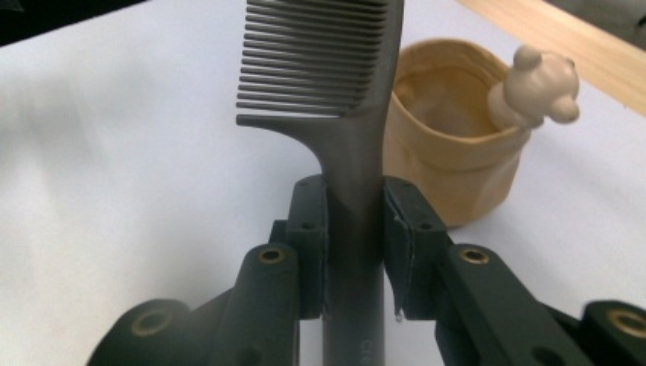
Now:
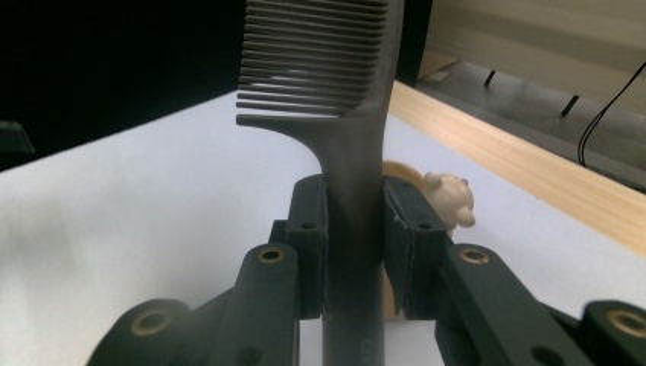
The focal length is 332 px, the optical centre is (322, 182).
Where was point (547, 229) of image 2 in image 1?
[633, 144]
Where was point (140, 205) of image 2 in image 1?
[155, 89]
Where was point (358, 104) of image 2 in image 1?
moved
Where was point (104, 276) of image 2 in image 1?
[120, 162]
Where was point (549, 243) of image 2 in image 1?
[633, 160]
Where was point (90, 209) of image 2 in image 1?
[102, 91]
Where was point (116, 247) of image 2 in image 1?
[131, 133]
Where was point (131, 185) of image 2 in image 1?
[144, 66]
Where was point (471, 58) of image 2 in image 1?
out of view
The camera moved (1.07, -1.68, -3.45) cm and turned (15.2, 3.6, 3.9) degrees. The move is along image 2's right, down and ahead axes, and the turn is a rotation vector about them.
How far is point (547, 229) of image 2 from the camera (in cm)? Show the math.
Same point in image 1: (633, 144)
Lens distortion: small
Without the rotation = (633, 144) rotated by (-15.2, -3.6, -3.9) degrees = (595, 213)
Disparity in x = 595 - 547 = 48 px
Pixels from centre = 595 - 322 = 273 px
Depth = (focal length * move right - pixels from centre * move ahead) / disparity = (332 * 1.07 - 273 * (-3.45)) / 48 = (355.24 - (-941.85)) / 48 = 1297.09 / 48 = 27.0 cm
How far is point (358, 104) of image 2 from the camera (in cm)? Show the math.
Same point in image 1: it moved, so can't triangulate
Estimated depth: about 8.7 cm
